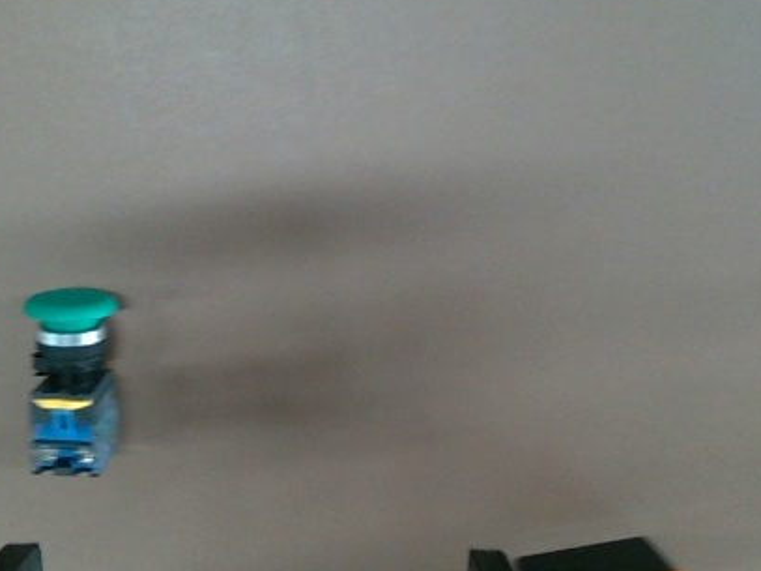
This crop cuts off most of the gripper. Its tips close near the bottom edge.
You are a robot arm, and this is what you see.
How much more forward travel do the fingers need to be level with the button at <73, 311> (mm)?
roughly 147 millimetres
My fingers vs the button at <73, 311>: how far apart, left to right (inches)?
left: 3.4 inches
